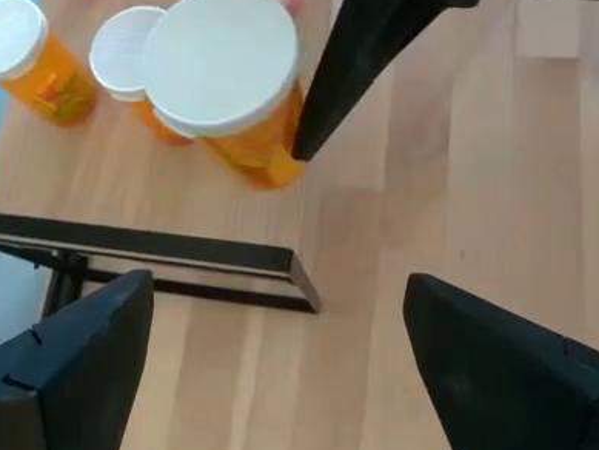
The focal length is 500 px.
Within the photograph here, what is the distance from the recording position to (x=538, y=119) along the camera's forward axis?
16.31 inches

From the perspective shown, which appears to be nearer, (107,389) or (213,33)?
(107,389)

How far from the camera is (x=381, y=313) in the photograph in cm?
38.3

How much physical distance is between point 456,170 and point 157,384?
11.33 inches

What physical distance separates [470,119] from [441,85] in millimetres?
39

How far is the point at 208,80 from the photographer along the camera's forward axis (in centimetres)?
13.7

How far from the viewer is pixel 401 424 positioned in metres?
0.360

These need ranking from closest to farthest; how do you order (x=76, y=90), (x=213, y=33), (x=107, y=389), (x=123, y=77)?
(x=107, y=389)
(x=213, y=33)
(x=123, y=77)
(x=76, y=90)

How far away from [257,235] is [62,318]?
0.599 feet

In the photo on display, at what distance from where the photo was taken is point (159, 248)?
237 mm

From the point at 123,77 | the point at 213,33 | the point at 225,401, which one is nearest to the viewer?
the point at 213,33

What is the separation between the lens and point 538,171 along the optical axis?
0.403 metres

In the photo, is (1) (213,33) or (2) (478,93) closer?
(1) (213,33)

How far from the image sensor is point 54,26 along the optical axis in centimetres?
31.6

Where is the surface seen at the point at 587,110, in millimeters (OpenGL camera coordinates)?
(221, 89, -413)

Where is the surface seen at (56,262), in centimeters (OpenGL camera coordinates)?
(-19.8, -3.1, -38.5)

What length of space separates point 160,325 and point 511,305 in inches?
10.34

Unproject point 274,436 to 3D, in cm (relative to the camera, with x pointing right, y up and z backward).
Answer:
(-1.9, -15.3, -36.4)

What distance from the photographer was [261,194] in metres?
0.265

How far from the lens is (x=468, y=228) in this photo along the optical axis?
395mm

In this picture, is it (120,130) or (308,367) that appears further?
(308,367)

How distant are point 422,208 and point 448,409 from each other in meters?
0.320

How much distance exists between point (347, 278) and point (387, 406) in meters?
0.095
